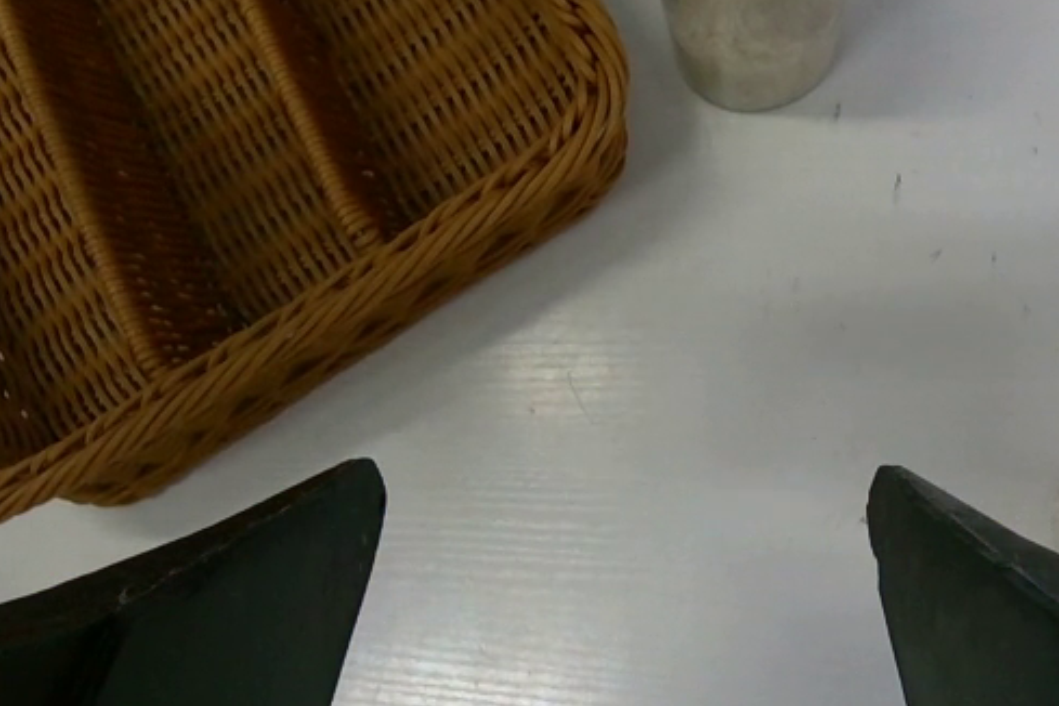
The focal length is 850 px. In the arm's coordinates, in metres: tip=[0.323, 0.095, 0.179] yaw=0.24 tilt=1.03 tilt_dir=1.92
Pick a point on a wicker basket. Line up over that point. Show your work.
Wicker basket: at (213, 126)
Spot straight below the gripper: (725, 494)
Error right in the picture ≈ -0.209 m
Error up in the picture ≈ 0.152 m
Picture right, in the arm's axes = (cos(yaw), sin(yaw)) = (cos(0.24), sin(0.24)) = (0.971, 0.238)
Picture up, in the arm's axes = (-sin(yaw), cos(yaw)) = (-0.238, 0.971)
Move = error right × picture right + error up × picture up = -0.209 × (0.971, 0.238) + 0.152 × (-0.238, 0.971) = (-0.239, 0.098) m
New position = tip + move = (0.323, 0.095) + (-0.239, 0.098) = (0.084, 0.193) m
Distance to move = √((-0.239)² + 0.098²) = 0.258 m
Lined up already (within 0.02 m)? 0.258 ≥ 0.02, so no
